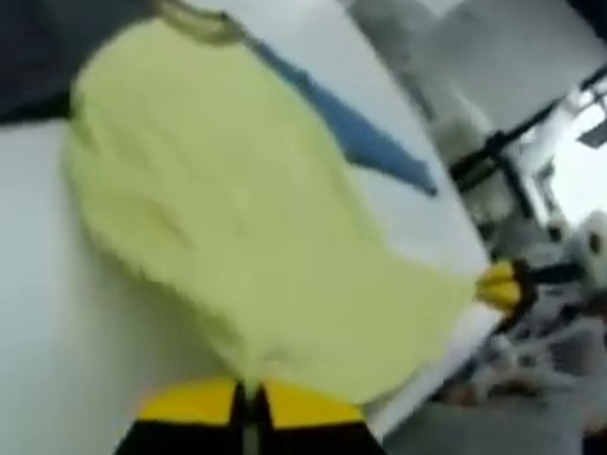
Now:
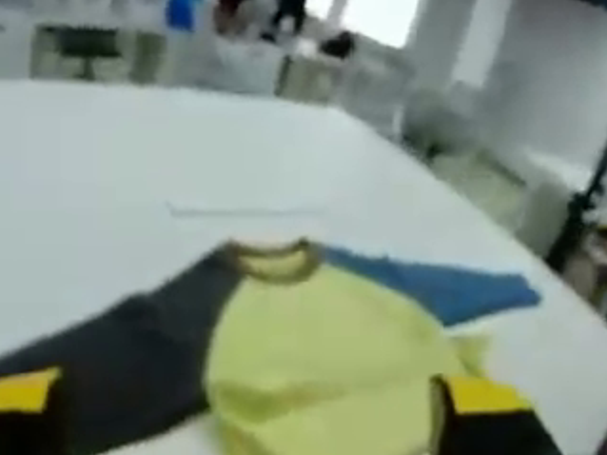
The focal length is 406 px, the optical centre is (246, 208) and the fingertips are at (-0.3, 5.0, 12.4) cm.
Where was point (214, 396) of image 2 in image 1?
[80, 105]
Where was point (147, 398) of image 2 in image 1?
[4, 82]
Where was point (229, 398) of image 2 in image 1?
[98, 113]
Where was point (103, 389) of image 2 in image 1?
out of view
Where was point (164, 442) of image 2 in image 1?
[6, 135]
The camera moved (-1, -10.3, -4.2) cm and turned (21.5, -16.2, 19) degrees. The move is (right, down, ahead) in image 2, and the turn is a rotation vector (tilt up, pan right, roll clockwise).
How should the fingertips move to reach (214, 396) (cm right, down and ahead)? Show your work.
Same point in image 1: (80, 105)
Lens distortion: too large to triangulate
Depth by eye ≈ 30.5 cm
Right of the camera ≈ -2.7 cm
Down from the camera ≈ 15.3 cm
Offset = (right, down, depth) − fingertips = (-2.7, 15.3, 30.5) − (-0.3, 5.0, 12.4) = (-2.4, 10.3, 18.1) cm
If I closed now, would that point be between the fingertips? no
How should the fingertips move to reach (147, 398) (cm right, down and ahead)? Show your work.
Same point in image 1: (4, 82)
Lens distortion: too large to triangulate
Depth by eye ≈ 30.1 cm
Right of the camera ≈ -8.2 cm
Down from the camera ≈ 15.6 cm
Offset = (right, down, depth) − fingertips = (-8.2, 15.6, 30.1) − (-0.3, 5.0, 12.4) = (-7.9, 10.6, 17.7) cm
If I closed now, would that point be between the fingertips? no
